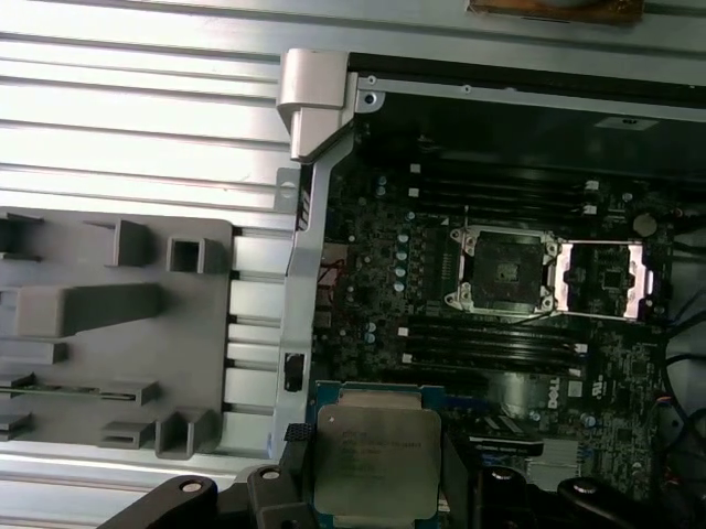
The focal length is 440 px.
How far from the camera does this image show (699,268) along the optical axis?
15.27 inches

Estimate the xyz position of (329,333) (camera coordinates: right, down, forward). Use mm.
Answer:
(-18, 54, 369)

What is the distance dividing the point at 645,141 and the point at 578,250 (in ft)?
0.360

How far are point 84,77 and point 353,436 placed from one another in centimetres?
42.2

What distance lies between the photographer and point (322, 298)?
35.9 centimetres

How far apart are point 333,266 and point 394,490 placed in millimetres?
214

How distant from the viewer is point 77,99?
1.306 ft

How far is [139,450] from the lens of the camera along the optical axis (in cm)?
39.2

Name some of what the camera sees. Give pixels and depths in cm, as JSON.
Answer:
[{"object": "cpu", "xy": [374, 462], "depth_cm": 14.9}]

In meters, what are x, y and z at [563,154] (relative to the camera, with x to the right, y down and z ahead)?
(0.163, -0.088, 0.334)

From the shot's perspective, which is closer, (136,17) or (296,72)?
(296,72)

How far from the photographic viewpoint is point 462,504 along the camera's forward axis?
11.6cm

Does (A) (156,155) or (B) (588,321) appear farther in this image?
(A) (156,155)

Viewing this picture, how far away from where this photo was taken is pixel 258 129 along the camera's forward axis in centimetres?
39.7

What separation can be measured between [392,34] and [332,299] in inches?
9.79

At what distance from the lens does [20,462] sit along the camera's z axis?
0.392 m

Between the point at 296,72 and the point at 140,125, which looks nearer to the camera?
the point at 296,72

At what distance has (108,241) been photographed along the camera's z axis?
0.389 meters
